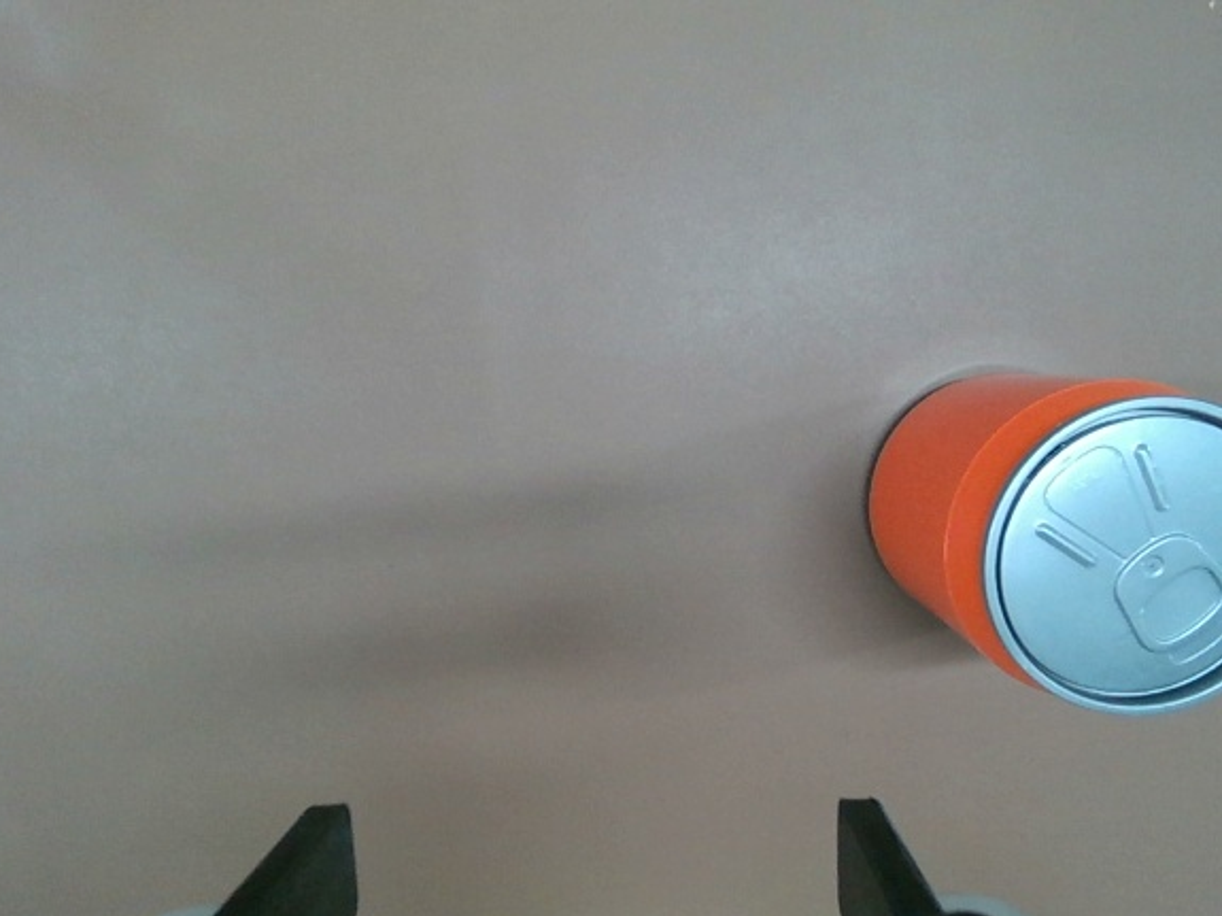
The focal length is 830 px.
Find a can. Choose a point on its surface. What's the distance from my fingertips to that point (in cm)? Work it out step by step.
Where the fingertips would meet: pixel (597, 812), depth ≈ 16.4 cm
Can: pixel (1106, 532), depth ≈ 41.1 cm
Ahead = object depth − fingertip depth = 41.1 − 16.4 = 24.7 cm
Right of the fingertips ≈ 24.0 cm
Down from the fingertips ≈ -5.0 cm
Total distance = √(ahead² + right² + down²) = √(24.7² + 24.0² + (-5.0)²) = 34.8 cm
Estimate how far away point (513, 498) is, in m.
0.61
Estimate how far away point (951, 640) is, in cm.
63.0
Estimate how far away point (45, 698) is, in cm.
64.9
